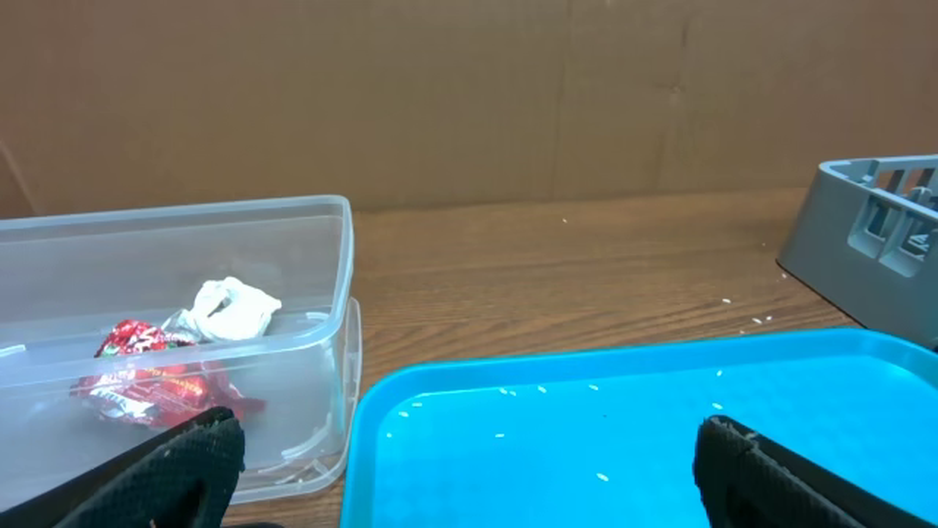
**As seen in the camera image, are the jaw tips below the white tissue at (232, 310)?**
yes

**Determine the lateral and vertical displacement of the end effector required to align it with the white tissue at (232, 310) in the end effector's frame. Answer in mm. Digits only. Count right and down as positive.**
[-185, 121]

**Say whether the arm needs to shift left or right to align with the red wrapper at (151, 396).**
left

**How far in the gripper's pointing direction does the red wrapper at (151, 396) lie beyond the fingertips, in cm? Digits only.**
10.9

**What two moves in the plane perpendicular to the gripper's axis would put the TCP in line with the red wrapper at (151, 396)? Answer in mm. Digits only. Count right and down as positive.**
[-157, 88]

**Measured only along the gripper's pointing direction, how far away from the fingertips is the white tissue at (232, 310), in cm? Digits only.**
24.4

